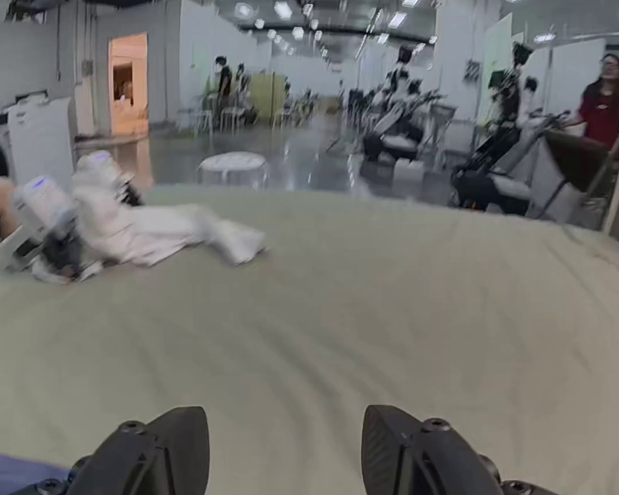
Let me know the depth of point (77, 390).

Point (77, 390) is at a depth of 11.1 inches.

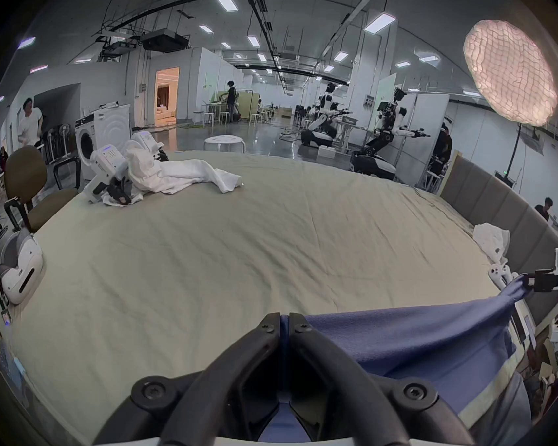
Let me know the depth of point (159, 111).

Point (159, 111) is at a depth of 200.3 inches.

